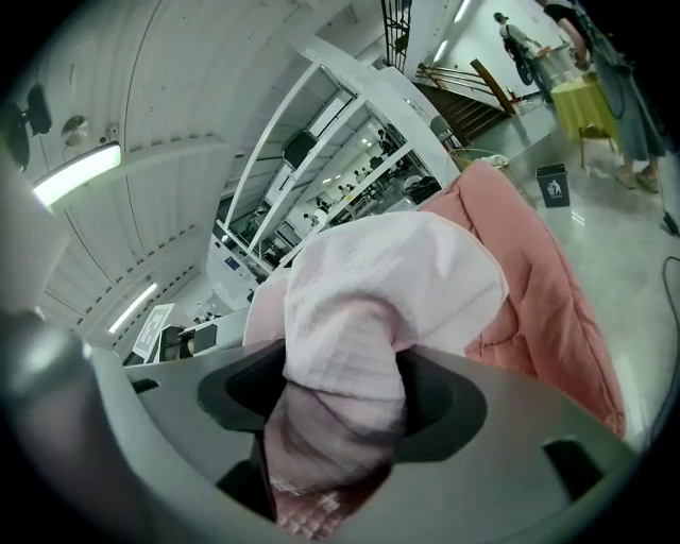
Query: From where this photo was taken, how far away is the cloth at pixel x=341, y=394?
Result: 2.2 inches
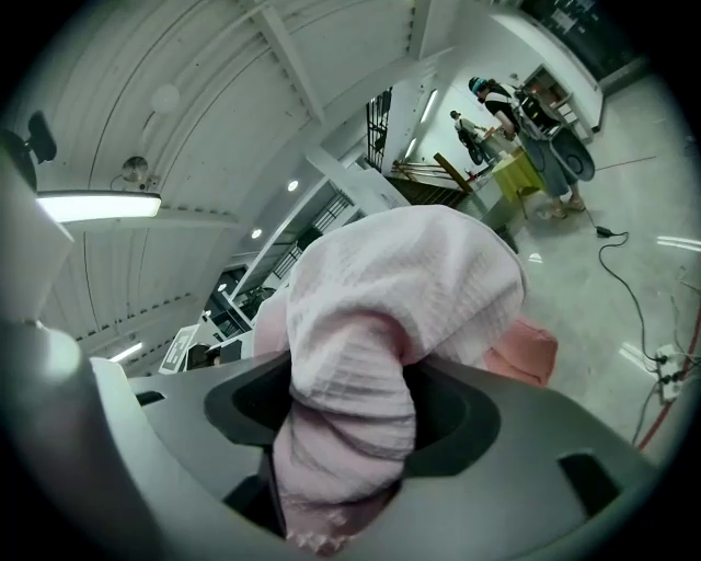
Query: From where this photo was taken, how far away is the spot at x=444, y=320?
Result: 2.7 inches
